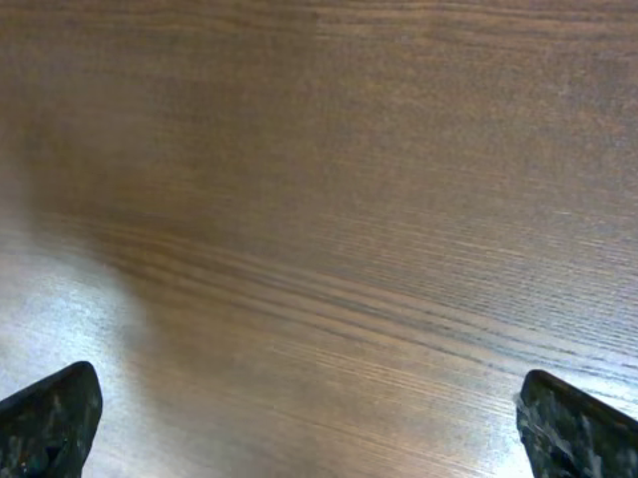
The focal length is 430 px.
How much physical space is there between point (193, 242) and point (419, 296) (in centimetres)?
14.7

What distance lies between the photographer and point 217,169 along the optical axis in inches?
10.43

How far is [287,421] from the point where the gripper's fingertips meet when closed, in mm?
218

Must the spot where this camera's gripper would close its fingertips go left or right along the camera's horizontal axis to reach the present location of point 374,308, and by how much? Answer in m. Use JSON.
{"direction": "right", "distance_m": 0.034}

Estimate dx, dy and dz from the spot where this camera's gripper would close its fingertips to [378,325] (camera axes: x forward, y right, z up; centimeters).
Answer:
(16.4, 3.7, -1.8)

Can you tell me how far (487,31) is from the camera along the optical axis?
20.9 centimetres

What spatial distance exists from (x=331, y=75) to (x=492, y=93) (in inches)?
3.28

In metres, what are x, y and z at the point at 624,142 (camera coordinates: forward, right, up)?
(0.204, 0.144, 0.045)

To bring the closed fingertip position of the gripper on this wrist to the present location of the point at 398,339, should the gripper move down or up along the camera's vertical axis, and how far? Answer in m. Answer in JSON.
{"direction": "down", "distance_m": 0.025}

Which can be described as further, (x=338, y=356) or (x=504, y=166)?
(x=338, y=356)

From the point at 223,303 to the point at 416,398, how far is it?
5.35 inches

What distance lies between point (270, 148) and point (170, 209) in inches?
3.21

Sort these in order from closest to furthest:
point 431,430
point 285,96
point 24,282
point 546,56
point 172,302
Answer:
point 546,56, point 285,96, point 431,430, point 172,302, point 24,282

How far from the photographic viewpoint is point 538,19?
0.663ft

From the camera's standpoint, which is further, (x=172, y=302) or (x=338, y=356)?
(x=172, y=302)

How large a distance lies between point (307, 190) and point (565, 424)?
191 mm

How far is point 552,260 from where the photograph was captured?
22.4 cm

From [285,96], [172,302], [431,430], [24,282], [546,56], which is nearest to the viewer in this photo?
[546,56]

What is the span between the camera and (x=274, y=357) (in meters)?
0.284

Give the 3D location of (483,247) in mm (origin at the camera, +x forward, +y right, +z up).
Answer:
(232, 88, -5)

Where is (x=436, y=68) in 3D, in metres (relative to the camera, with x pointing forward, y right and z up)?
(0.219, 0.060, 0.087)

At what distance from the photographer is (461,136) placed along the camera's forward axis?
22.3 cm

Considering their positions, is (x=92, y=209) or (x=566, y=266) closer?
(x=566, y=266)

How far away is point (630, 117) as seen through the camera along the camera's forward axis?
0.659ft

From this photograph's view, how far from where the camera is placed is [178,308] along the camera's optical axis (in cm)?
29.7

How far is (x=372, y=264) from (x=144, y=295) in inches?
6.49

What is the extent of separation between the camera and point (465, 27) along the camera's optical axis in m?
0.211
